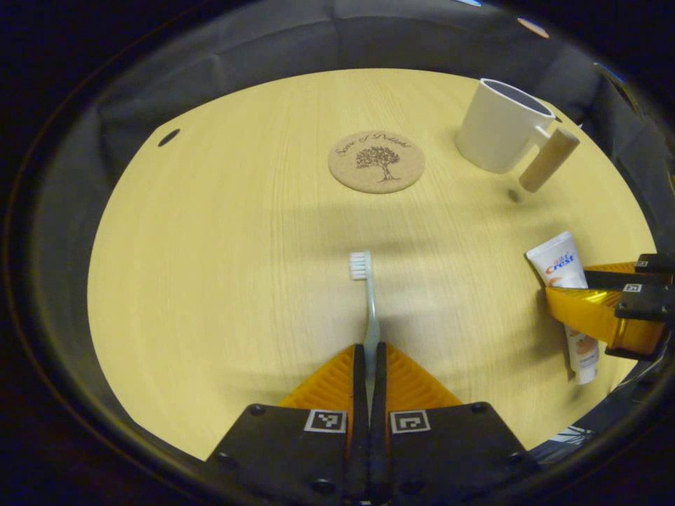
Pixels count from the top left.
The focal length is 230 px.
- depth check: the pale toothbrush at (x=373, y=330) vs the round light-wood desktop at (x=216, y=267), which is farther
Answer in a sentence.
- Of the pale toothbrush at (x=373, y=330) and the round light-wood desktop at (x=216, y=267), the more remote from the camera is the round light-wood desktop.
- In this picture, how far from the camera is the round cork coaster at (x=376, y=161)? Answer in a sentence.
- Looking through the camera, the round cork coaster at (x=376, y=161) is about 20.0 centimeters away.
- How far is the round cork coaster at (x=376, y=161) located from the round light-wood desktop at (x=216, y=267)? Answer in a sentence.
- The vector from the round cork coaster at (x=376, y=161) to the round light-wood desktop at (x=216, y=267) has a length of 18.6 centimeters.
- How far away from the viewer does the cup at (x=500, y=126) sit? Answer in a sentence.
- Measured from the camera, the cup at (x=500, y=126) is 13.0 centimeters away.
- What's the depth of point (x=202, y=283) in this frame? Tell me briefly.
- From the lens, point (x=202, y=283) is about 17.8 centimeters away.
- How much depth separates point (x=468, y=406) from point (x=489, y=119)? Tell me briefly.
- The extra depth of point (x=489, y=119) over point (x=468, y=406) is 7.7 centimeters.
